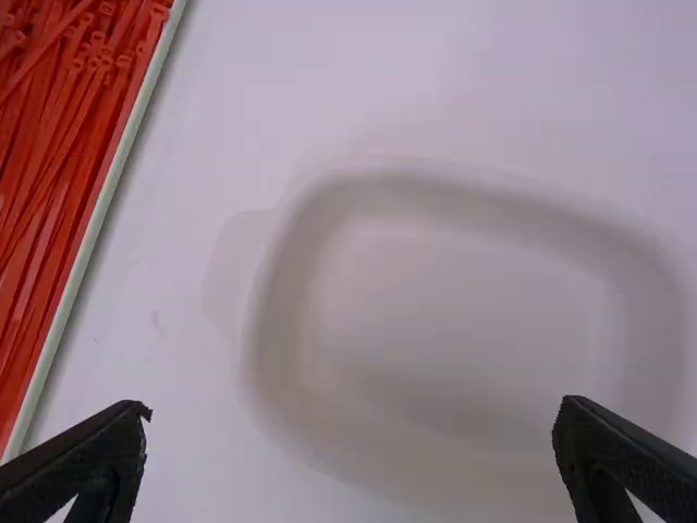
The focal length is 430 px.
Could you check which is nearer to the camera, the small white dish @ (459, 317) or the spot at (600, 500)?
The spot at (600, 500).

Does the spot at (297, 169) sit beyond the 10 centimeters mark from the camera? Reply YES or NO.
YES.

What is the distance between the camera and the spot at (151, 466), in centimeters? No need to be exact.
About 24 centimeters.

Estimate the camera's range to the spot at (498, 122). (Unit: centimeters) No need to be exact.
About 24 centimeters.

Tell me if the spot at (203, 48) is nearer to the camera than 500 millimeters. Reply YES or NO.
YES.

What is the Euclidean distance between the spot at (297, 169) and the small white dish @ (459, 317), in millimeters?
About 125 millimeters.

